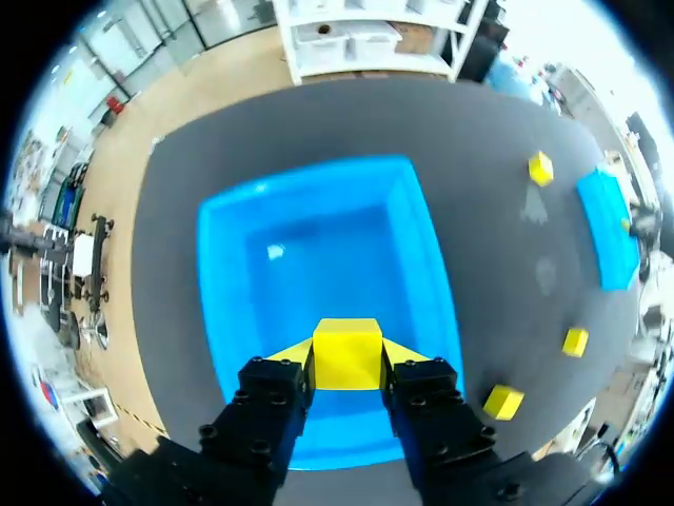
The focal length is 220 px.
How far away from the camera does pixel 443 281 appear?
0.142 m

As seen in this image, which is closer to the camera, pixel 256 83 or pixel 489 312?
pixel 489 312

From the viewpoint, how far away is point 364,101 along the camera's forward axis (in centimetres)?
24.8

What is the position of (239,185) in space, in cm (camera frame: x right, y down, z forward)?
(-12.5, -8.4, 22.6)

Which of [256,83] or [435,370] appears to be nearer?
[435,370]

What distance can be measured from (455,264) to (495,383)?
0.155 m

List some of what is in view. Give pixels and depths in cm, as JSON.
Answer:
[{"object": "yellow cube", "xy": [347, 353], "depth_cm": 9.7}]

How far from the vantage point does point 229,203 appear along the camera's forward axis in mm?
153

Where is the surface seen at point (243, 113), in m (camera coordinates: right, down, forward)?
(-0.151, -0.210, 0.247)

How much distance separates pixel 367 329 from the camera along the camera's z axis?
0.105 metres

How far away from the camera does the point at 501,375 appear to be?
0.611ft

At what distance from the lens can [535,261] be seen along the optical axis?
0.685ft

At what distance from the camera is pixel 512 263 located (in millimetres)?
209

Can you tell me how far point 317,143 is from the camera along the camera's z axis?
23.4 cm

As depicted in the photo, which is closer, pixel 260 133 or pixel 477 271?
pixel 477 271

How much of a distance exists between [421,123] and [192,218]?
315 mm

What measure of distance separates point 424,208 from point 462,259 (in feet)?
0.315

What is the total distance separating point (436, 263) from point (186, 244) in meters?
0.264
